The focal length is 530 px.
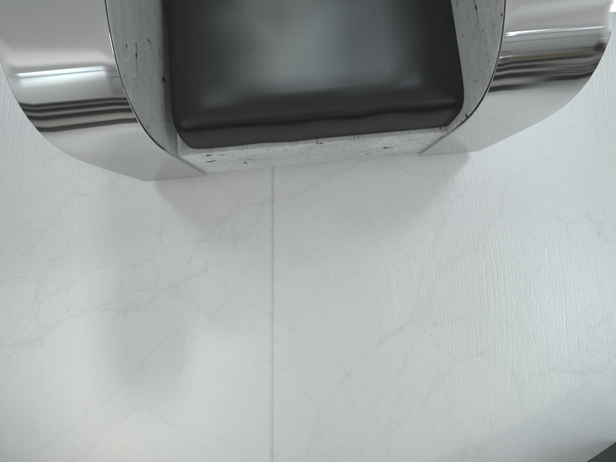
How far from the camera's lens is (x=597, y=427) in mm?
1317

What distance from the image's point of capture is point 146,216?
133 cm

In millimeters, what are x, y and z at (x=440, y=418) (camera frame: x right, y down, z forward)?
(328, 502, 1317)

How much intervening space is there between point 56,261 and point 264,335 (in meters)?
0.55

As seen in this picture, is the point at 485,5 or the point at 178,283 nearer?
the point at 485,5

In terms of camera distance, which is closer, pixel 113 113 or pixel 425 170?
pixel 113 113

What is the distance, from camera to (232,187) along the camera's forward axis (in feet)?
4.38

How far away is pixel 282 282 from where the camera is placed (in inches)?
52.3

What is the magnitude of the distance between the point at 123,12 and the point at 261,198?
2.11ft

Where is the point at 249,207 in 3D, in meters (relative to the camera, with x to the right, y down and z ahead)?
(-0.15, -0.02, 1.33)

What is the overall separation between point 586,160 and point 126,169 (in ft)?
3.60

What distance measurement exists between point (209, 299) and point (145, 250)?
20cm

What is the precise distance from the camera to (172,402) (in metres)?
1.32

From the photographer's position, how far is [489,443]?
4.32 feet

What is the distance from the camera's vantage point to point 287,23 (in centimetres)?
93

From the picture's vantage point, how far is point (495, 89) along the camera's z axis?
31.0 inches

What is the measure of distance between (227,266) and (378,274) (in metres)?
0.38

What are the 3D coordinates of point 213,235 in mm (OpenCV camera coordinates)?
(-237, 51, 1331)

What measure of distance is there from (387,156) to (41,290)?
92 centimetres

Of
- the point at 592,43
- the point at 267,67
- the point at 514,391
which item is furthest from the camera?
the point at 514,391

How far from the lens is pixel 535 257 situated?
133cm

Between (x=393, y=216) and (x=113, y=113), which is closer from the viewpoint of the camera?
(x=113, y=113)

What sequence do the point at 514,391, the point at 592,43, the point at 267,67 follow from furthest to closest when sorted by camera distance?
1. the point at 514,391
2. the point at 267,67
3. the point at 592,43
